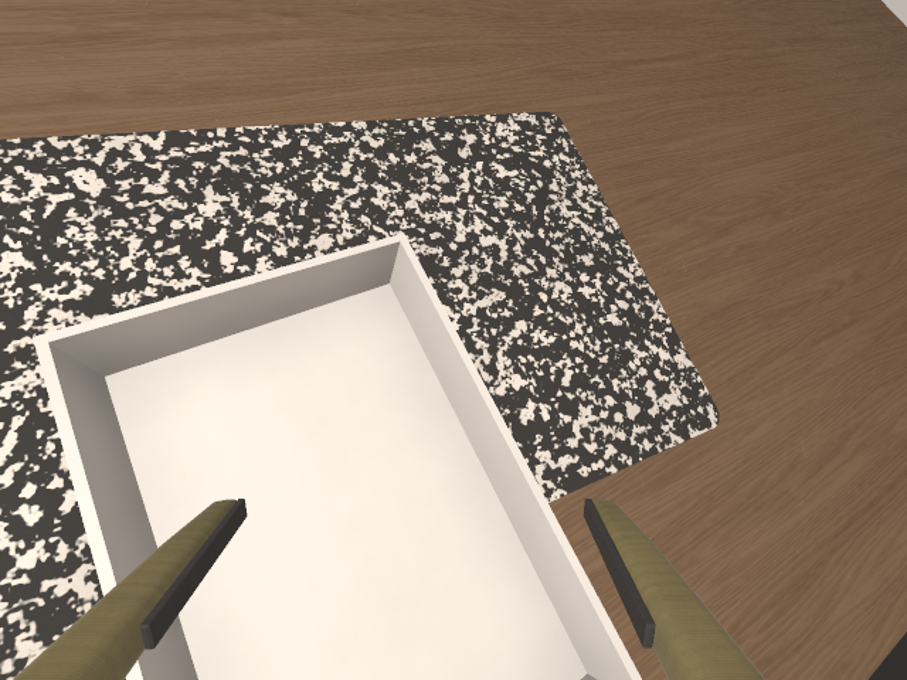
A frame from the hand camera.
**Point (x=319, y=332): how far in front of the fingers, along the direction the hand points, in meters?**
Close to 0.154m.

